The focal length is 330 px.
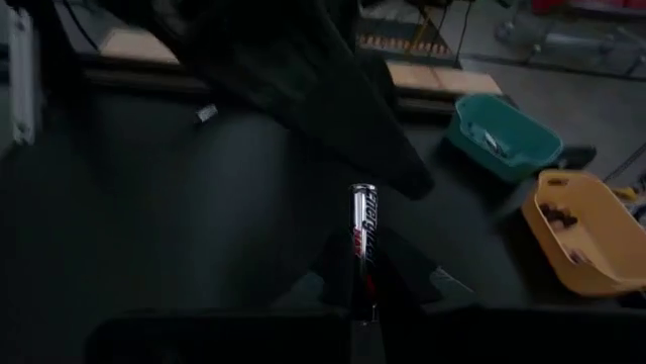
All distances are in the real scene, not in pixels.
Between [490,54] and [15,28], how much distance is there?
10.487 feet

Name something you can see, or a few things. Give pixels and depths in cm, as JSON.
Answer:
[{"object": "whitish-silver battery", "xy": [362, 243], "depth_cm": 9.4}]

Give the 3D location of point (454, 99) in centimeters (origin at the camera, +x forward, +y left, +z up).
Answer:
(61.0, -24.2, 15.5)

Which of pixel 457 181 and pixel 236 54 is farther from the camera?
pixel 457 181

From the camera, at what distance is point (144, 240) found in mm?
333

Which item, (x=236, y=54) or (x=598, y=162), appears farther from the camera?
(x=598, y=162)

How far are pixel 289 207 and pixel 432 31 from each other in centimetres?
307.1

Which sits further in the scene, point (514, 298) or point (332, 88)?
point (514, 298)

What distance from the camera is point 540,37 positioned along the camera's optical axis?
2.864 metres

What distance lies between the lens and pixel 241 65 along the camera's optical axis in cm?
10.9

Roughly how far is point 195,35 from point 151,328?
9.4cm

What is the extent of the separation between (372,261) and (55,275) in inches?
13.32

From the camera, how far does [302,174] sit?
0.430m

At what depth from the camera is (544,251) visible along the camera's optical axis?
40.7 cm

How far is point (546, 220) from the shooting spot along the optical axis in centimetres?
40.2

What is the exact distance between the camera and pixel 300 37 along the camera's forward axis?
0.352 feet

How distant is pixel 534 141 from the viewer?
51.8cm

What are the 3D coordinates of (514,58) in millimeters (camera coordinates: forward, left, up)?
(2900, -1688, 1109)
